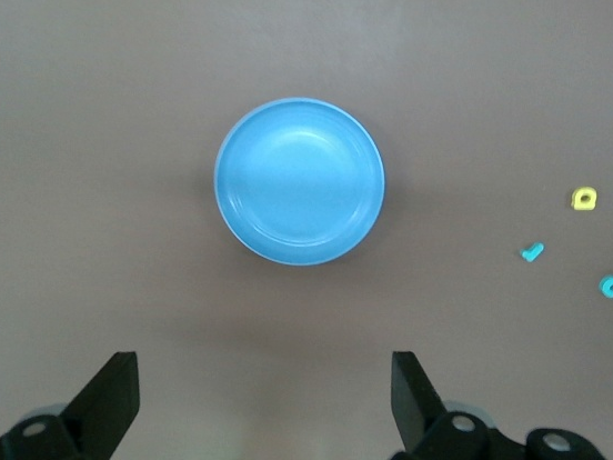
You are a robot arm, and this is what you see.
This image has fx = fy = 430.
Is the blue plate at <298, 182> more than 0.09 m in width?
Yes.
